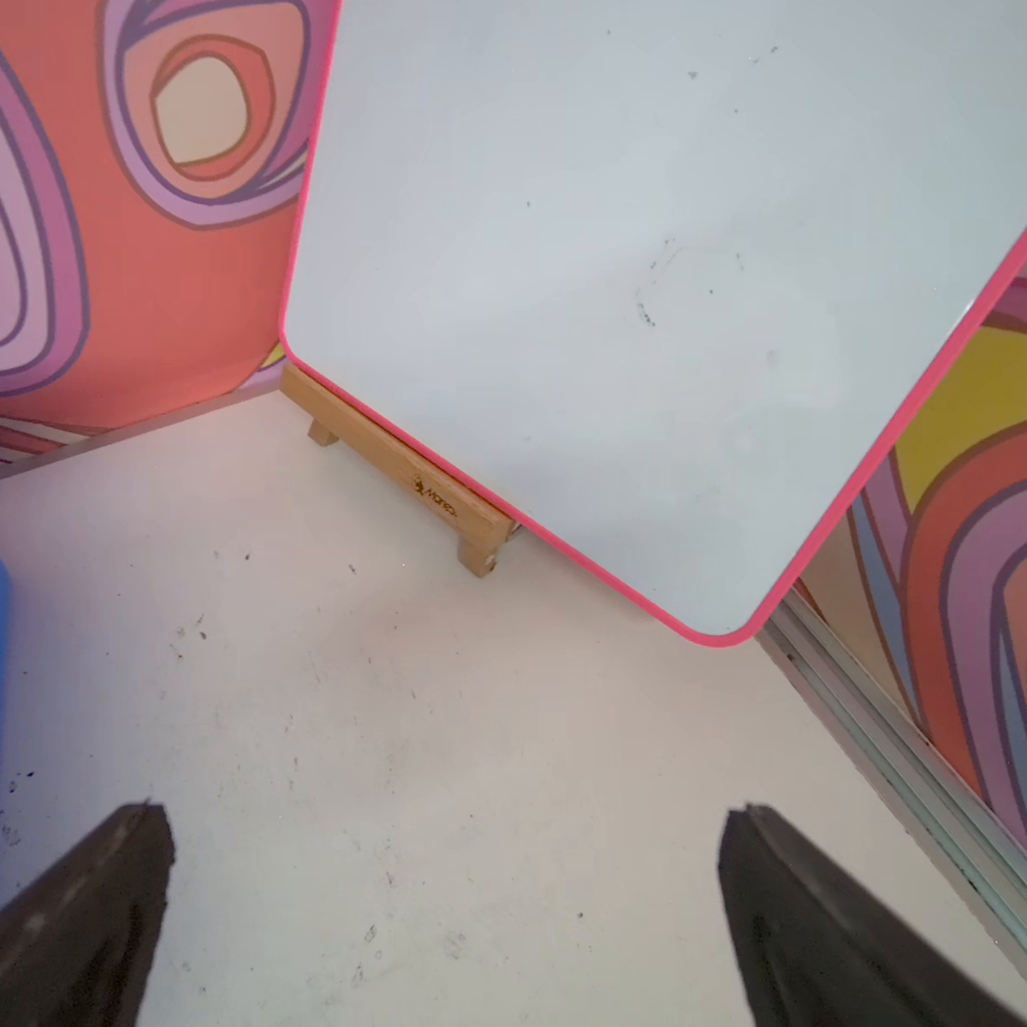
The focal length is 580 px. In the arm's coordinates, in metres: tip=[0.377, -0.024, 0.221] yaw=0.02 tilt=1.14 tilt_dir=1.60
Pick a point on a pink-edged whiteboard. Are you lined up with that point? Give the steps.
Pink-edged whiteboard: at (663, 240)
Where the gripper would land if lowered vertically: (467, 948)
Error right in the image: about 0.089 m
Error up in the image: about 0.230 m
Image right, in the arm's axes = (cos(yaw), sin(yaw)) = (cos(0.02), sin(0.02)) = (1.000, 0.020)
Image up, in the arm's axes = (-sin(yaw), cos(yaw)) = (-0.020, 1.000)
Move = error right * image right + error up * image up = 0.089 * (1.000, 0.020) + 0.230 * (-0.020, 1.000) = (0.084, 0.232) m
New position = tip + move = (0.377, -0.024) + (0.084, 0.232) = (0.461, 0.208) m
Distance to move = sqrt(0.084^2 + 0.232^2) = 0.247 m
Lined up (within 0.02 m)? 0.247 >= 0.02, so no
